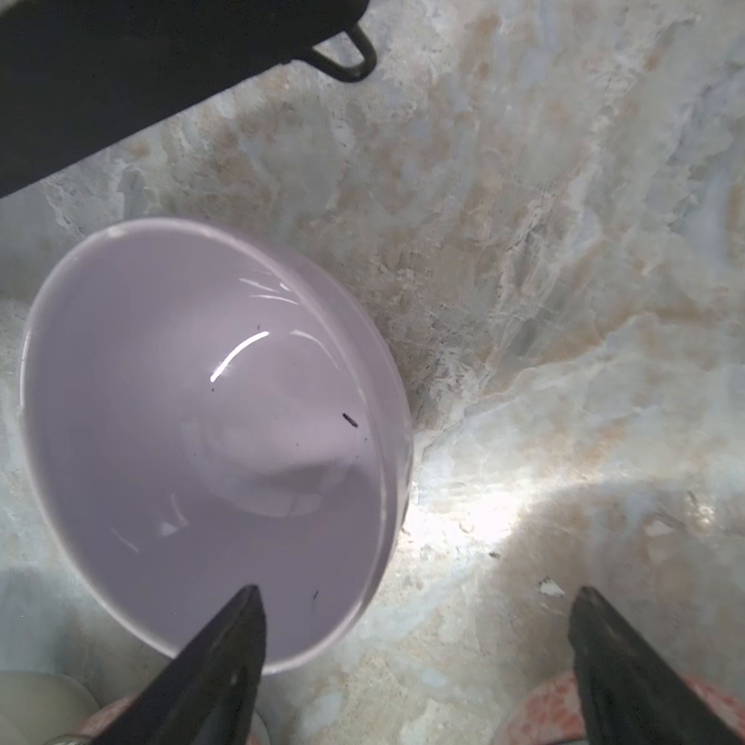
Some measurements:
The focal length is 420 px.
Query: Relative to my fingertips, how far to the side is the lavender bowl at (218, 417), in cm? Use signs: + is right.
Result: -8.6
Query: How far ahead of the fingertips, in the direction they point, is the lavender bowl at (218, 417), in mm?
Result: 85
